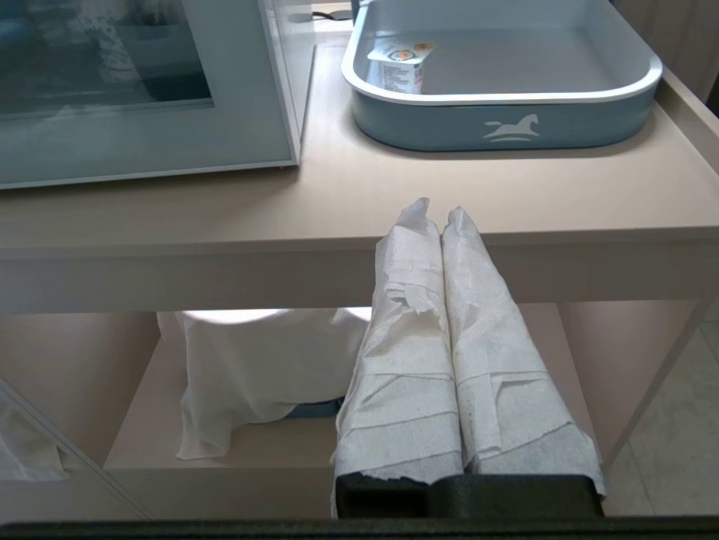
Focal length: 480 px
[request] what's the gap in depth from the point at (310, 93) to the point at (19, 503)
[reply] Approximately 0.311 m
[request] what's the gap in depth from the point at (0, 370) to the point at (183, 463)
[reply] Approximately 0.177 m
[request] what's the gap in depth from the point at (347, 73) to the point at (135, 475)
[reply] Approximately 0.319 m
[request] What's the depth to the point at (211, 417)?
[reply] Approximately 0.819 m
